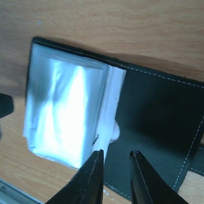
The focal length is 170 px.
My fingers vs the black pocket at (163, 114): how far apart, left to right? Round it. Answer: Right: 3 cm
